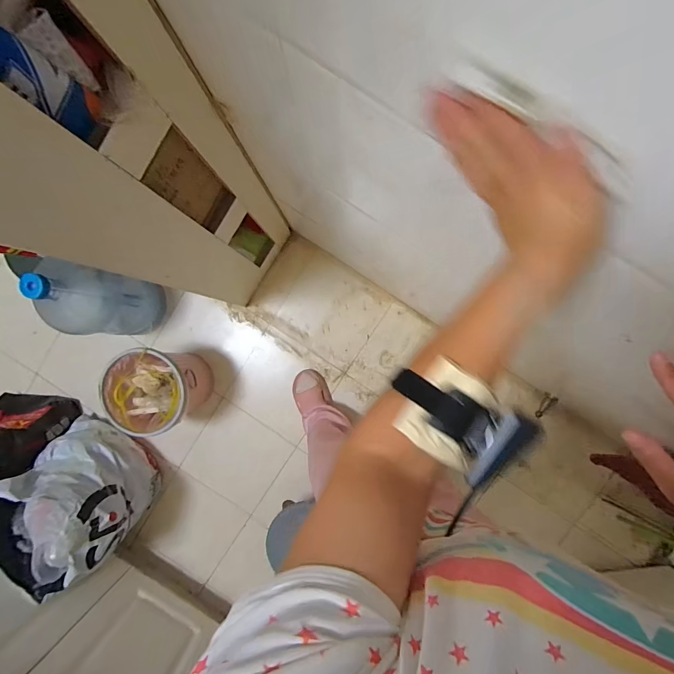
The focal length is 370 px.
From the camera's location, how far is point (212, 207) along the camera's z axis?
0.750 meters

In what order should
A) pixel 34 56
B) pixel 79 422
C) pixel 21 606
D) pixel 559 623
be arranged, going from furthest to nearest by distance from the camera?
pixel 79 422
pixel 21 606
pixel 34 56
pixel 559 623

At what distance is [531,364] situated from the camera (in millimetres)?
1255

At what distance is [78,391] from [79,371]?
7.0cm

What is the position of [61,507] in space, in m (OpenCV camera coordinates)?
(-0.667, 0.413, 0.862)

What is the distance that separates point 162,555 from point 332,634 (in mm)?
1411

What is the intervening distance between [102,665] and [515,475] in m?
1.325

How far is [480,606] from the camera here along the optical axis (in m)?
0.210

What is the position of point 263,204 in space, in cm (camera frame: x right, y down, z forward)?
(-18.4, -32.5, 95.2)

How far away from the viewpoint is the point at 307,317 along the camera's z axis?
1257 mm

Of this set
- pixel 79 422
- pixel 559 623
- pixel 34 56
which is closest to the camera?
pixel 559 623

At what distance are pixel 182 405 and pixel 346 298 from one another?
23.92 inches

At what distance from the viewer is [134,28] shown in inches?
15.81

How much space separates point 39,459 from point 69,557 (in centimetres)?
31.9

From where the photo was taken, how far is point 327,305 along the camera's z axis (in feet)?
4.117

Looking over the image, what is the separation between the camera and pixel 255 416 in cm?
130.8

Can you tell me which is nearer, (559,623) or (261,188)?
(559,623)

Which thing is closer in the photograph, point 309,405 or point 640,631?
point 640,631

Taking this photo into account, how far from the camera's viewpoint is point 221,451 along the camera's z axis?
52.35 inches

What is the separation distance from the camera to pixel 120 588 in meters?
1.063

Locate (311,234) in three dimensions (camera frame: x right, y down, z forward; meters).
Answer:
(-0.085, -0.327, 1.229)

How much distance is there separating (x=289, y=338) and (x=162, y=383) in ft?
1.371

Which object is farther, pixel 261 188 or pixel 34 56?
pixel 261 188
